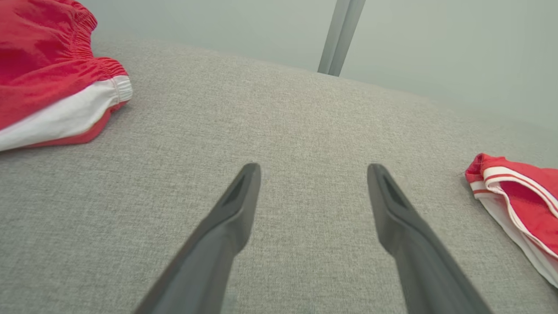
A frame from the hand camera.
[request] Depth reading at point (545, 145) in centimeters?
[reply] It's 38.8 cm away.
[request] the camera and point (446, 21) less than 140 cm apart?
[reply] yes
[request] Is point (22, 231) further back in the scene than point (20, 127)?
[reply] no
